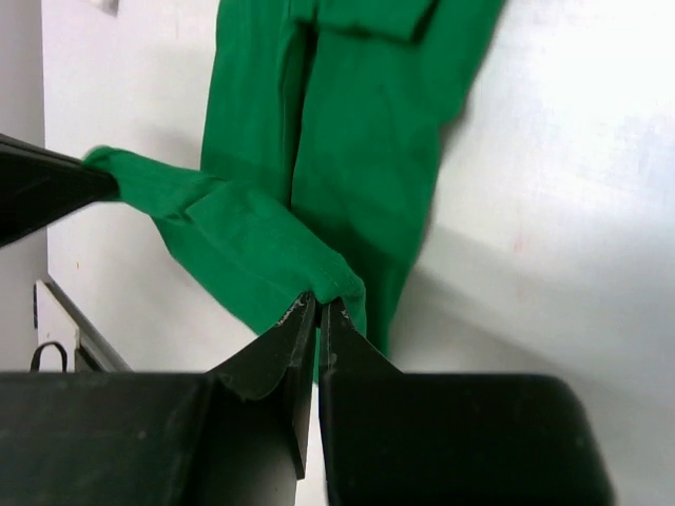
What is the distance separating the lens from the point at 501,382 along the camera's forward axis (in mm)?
35

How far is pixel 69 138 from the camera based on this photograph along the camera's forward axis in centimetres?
56.5

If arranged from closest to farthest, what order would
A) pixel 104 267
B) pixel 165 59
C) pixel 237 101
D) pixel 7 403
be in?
pixel 7 403 < pixel 237 101 < pixel 165 59 < pixel 104 267

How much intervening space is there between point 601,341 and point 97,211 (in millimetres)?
557

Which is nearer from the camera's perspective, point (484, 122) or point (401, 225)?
point (484, 122)

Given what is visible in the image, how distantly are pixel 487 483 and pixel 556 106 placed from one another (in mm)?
188

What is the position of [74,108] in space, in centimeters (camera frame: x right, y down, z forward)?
(-34.8, -20.0, 54.0)

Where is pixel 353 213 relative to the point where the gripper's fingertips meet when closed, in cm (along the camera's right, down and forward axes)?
(1.6, -4.4, 9.6)

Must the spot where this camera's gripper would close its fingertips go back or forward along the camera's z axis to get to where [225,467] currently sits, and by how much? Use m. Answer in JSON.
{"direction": "back", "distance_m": 0.103}

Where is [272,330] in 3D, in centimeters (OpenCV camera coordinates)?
(-1.7, 1.8, 10.5)

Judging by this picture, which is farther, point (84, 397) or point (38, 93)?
point (38, 93)

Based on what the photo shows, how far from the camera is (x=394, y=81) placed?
220mm

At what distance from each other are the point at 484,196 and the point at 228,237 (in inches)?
4.98

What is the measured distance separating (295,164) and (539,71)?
154 mm

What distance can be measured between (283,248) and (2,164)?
0.21 meters

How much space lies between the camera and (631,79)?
0.522ft

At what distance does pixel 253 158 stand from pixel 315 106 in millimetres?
67

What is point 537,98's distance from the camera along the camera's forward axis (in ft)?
0.59

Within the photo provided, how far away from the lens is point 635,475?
0.17 metres

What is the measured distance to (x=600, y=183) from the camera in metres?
0.17

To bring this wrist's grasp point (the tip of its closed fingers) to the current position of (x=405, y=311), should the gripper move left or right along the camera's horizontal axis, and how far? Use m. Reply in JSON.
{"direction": "right", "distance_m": 0.045}

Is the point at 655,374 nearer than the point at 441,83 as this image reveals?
Yes

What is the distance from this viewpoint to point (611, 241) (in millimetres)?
169

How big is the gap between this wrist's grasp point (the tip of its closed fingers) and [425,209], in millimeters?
96

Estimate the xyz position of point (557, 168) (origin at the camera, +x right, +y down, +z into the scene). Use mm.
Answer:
(96, -40, 179)

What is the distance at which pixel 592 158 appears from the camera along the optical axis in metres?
0.17

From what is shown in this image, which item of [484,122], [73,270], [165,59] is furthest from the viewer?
[73,270]
